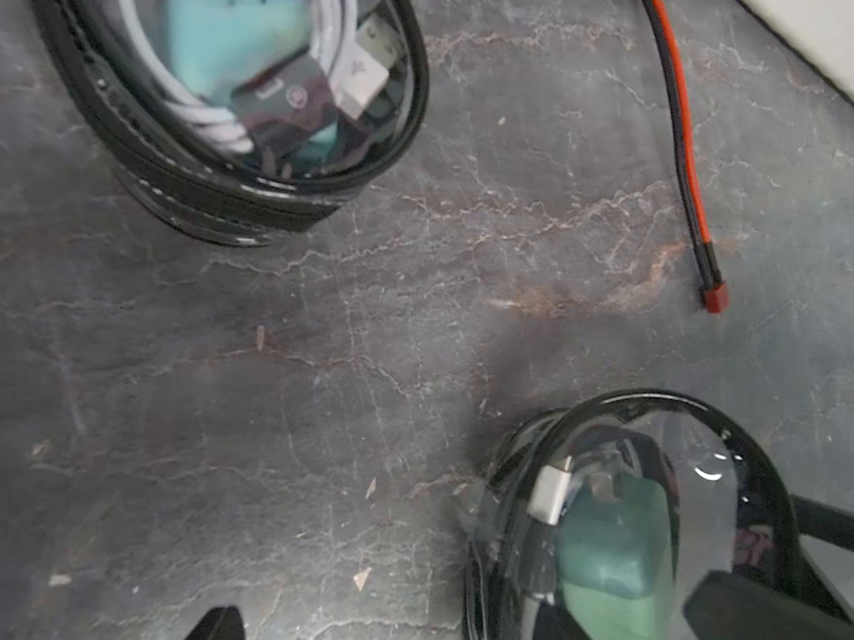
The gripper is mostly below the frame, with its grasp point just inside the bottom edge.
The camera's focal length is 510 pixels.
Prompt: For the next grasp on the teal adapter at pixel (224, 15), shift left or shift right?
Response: left

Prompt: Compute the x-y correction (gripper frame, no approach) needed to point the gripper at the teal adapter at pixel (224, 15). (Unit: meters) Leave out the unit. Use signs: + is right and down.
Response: -0.036, -0.100

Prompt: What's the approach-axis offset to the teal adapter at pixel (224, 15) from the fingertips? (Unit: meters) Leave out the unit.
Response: 0.071

